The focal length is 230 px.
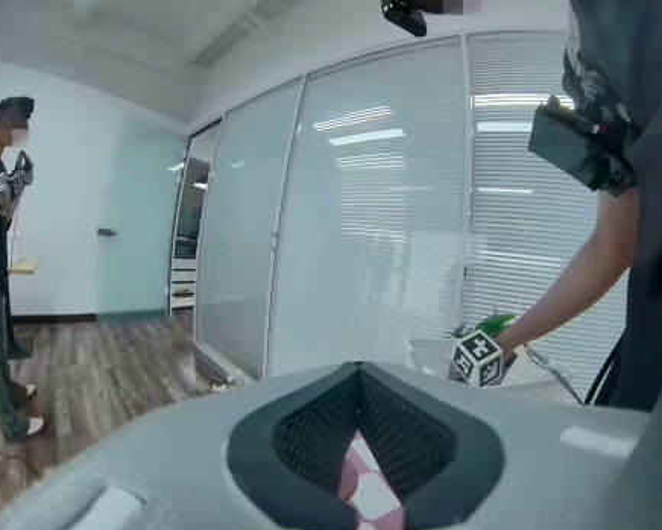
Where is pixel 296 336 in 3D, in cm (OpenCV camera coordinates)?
(-22.1, 45.2, 143.7)

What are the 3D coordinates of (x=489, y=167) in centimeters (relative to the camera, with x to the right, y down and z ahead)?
(68.4, -42.6, 80.5)

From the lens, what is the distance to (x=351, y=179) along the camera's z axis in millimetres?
1219

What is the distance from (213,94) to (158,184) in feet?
4.39

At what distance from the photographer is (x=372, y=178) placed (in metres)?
1.14

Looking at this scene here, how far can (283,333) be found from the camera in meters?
1.51

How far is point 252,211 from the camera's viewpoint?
170.4cm

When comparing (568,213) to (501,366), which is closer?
(501,366)

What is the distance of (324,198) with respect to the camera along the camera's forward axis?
52.02 inches

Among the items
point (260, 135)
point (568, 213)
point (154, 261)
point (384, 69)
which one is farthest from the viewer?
point (154, 261)

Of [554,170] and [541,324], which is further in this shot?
[554,170]

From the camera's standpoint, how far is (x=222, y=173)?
2017 millimetres

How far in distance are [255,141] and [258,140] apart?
0.04 m

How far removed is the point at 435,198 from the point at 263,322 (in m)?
1.37

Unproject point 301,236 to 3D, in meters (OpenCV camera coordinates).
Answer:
(-0.185, -0.177, 1.416)

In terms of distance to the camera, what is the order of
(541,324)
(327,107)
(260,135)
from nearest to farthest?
(541,324), (327,107), (260,135)

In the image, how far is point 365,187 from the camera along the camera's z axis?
3.832 feet

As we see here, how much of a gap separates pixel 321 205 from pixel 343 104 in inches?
26.78

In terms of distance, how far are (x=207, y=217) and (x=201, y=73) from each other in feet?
8.29

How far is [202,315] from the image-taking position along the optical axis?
2.18 meters

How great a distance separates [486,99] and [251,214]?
168.0 centimetres

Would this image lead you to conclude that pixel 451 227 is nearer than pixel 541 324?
No

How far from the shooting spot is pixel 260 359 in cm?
165.4
